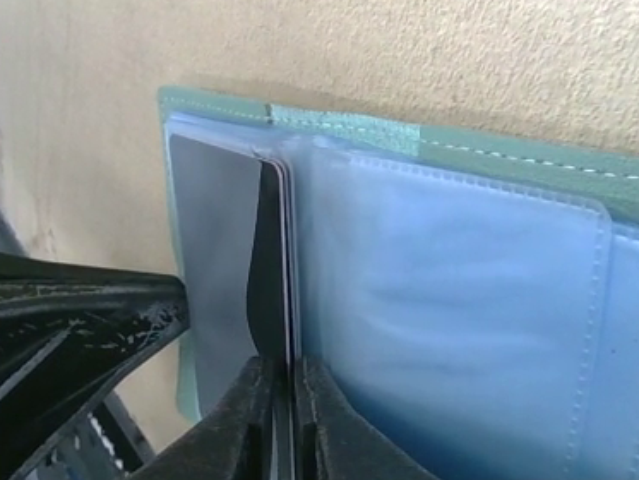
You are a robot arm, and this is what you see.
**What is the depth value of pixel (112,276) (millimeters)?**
It's about 184 millimeters away.

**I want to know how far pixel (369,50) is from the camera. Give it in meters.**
About 0.128 meters.

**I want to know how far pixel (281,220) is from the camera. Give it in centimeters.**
Somewhere near 14.5 centimeters.

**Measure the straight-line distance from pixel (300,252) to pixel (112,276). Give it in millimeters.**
I get 65 millimeters.

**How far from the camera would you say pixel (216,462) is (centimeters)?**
8.4 centimeters, roughly.

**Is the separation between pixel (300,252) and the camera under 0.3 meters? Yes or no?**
yes

